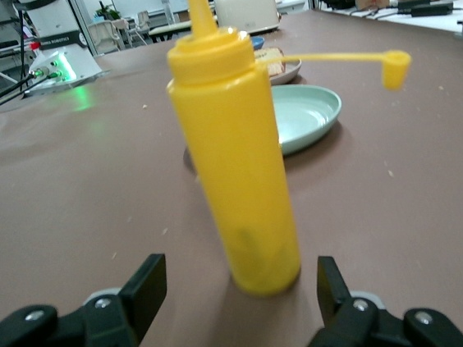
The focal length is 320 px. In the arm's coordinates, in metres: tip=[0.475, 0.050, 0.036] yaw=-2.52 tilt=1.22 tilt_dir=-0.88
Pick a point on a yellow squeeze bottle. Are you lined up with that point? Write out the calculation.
Yellow squeeze bottle: pixel (233, 166)
Going straight down, the gripper lands at: (259, 316)
Offset right in the picture ≈ 0.007 m (measured in the arm's xy plane; from this camera angle, the point appears left of the landing spot)
Offset up in the picture ≈ 0.007 m
Picture right, in the arm's axes = (cos(yaw), sin(yaw)) = (cos(-2.52), sin(-2.52)) = (-0.813, -0.582)
Picture up, in the arm's axes = (-sin(yaw), cos(yaw)) = (0.582, -0.813)
Move = offset right × picture right + offset up × picture up = 0.007 × (-0.813, -0.582) + 0.007 × (0.582, -0.813) = (-0.002, -0.010) m
New position = tip + move = (0.475, 0.050) + (-0.002, -0.010) = (0.473, 0.040) m
Distance to move = √((-0.002)² + (-0.010)²) = 0.010 m
Lined up (within 0.02 m)? 0.010 < 0.02, so yes
